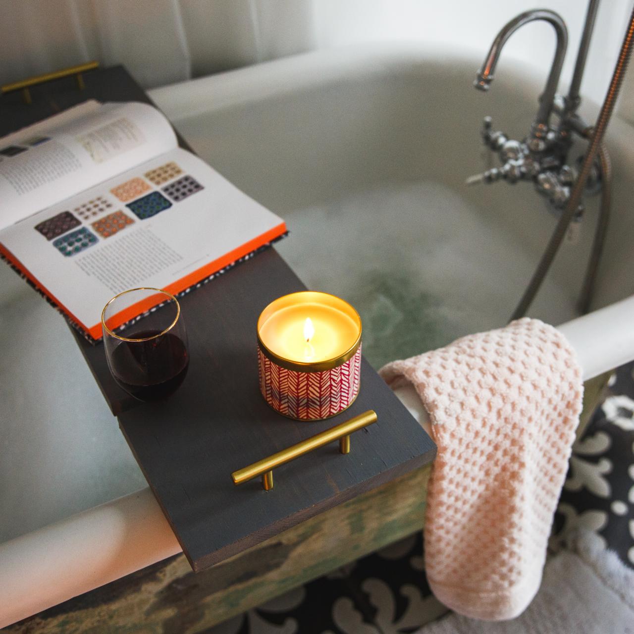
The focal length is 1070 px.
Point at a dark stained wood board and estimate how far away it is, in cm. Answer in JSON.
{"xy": [253, 429], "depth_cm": 106.4}
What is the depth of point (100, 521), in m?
1.046
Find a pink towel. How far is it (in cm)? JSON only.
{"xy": [495, 460], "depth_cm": 120.0}
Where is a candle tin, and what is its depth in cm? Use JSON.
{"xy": [310, 376], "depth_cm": 101.9}
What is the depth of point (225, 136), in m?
1.735
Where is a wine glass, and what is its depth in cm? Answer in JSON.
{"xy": [146, 343], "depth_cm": 103.5}
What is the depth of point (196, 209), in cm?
128.0
